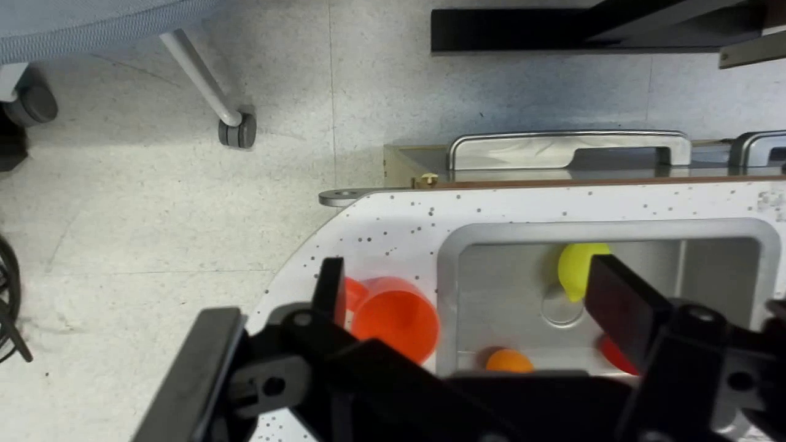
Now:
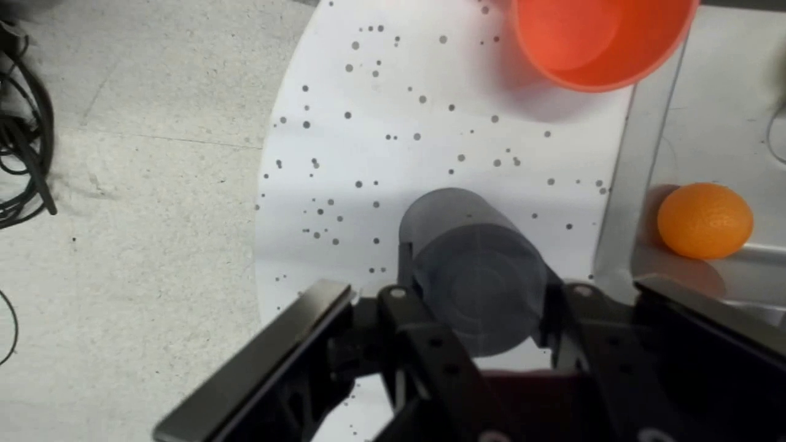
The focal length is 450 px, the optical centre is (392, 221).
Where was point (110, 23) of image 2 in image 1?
[67, 182]
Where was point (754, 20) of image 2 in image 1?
[518, 249]
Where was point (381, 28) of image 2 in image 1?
hidden
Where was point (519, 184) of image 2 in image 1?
hidden
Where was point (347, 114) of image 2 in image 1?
hidden
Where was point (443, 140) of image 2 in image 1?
hidden
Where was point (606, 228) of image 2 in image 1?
hidden
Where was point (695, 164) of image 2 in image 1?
[504, 332]
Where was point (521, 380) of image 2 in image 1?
on the gripper
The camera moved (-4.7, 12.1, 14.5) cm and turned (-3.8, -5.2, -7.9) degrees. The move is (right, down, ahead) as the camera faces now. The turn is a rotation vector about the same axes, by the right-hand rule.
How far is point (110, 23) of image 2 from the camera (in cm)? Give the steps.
Match in image 1: (67, 182)
Lens distortion: small
Corrected for the turn = (67, 182) rotated by (3.8, 5.2, 7.9) degrees = (132, 115)
Shift in y = 115 - 23 = 92 px
Pixels from centre = 115 - 221 = -106 px
Depth = (focal length * move down - pixels from centre * move ahead) / shift = (450 * 12.1 - (-106) * 14.5) / 92 = (5445 - (-1537)) / 92 = 6982 / 92 = 75.9 cm
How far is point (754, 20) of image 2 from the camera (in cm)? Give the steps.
Match in image 1: (518, 249)
Lens distortion: small
Corrected for the turn = (518, 249) rotated by (3.8, 5.2, 7.9) degrees = (560, 240)
Shift in y = 240 - 20 = 220 px
Pixels from centre = 240 - 221 = 19 px
Depth = (focal length * move down - pixels from centre * move ahead) / shift = (450 * 12.1 - 19 * 14.5) / 220 = (5445 - 275.5) / 220 = 5169.5 / 220 = 23.5 cm
